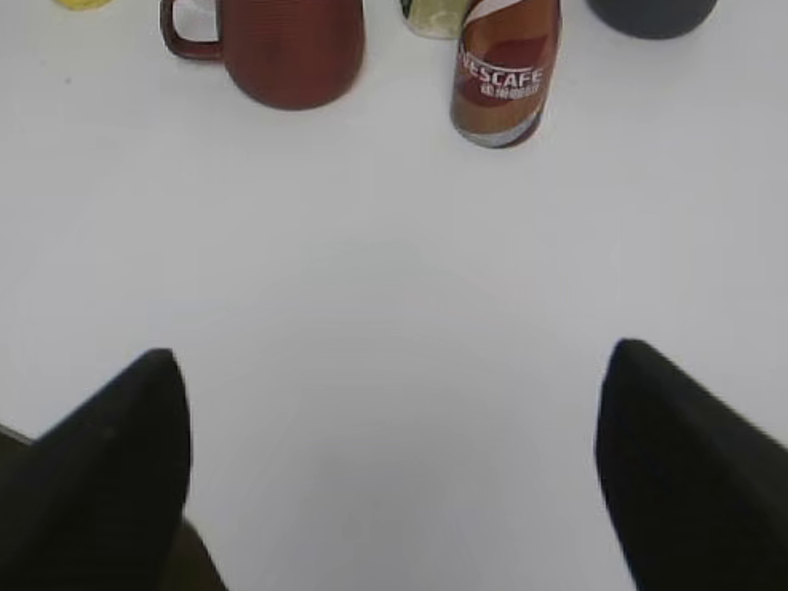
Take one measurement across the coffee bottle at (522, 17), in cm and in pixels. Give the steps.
Real size ≈ 4.9 cm
Edge pixels: (469, 12), (559, 22)
Size in pixels = √((559 − 469)² + (22 − 12)²) = 91 px
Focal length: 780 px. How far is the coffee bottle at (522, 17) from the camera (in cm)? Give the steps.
Distance = focal length × real size / size in pixels = 780 × 4.9 / 91 = 42.0 cm
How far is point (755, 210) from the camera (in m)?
0.454
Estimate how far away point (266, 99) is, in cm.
48.0
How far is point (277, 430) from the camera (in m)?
0.369
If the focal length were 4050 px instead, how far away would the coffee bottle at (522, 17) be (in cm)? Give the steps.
Distance = focal length × real size / size in pixels = 4050 × 4.9 / 91 = 218.1 cm
